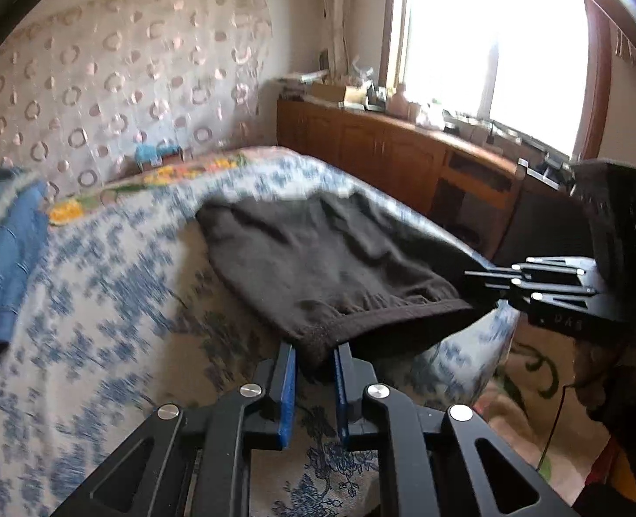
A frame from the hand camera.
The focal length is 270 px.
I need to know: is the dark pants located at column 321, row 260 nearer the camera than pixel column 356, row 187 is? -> Yep
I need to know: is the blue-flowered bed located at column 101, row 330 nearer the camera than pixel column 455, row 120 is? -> Yep
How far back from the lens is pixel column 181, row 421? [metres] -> The camera is 0.058 m from pixel column 181, row 421.
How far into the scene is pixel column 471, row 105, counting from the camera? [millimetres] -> Maybe 1249 mm.
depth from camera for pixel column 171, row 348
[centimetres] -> It's about 16.8 cm away.
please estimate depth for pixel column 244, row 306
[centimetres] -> Roughly 20.8 cm.
